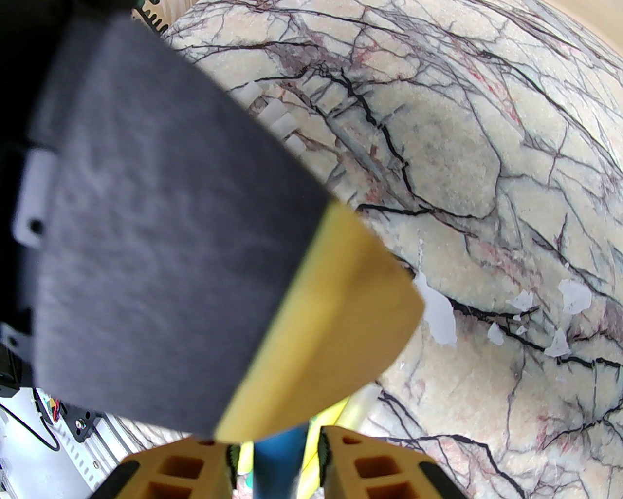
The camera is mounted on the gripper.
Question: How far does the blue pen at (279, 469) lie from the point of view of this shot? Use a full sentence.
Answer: Seen from the camera, the blue pen at (279, 469) lies at a depth of 7.8 centimetres.

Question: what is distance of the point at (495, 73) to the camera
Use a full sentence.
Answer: From the viewpoint of this photo, the point at (495, 73) is 20.5 centimetres away.

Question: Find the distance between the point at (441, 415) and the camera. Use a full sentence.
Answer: Measured from the camera, the point at (441, 415) is 17.0 centimetres away.

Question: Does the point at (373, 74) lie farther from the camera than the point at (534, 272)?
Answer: yes

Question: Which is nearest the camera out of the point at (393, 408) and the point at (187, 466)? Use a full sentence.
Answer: Between the point at (393, 408) and the point at (187, 466), the one that comes first in depth is the point at (187, 466).

